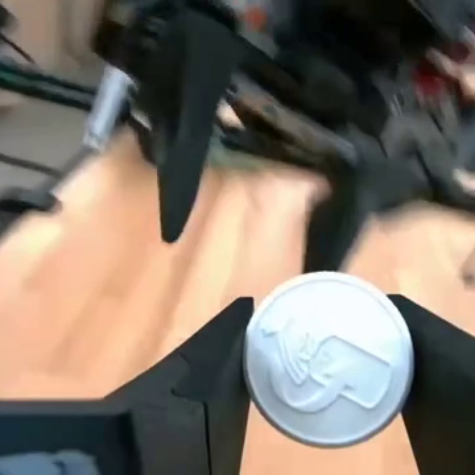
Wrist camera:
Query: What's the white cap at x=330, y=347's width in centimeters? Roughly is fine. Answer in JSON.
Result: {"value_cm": 3}
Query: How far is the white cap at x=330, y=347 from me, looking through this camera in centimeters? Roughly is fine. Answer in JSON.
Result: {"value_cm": 8}
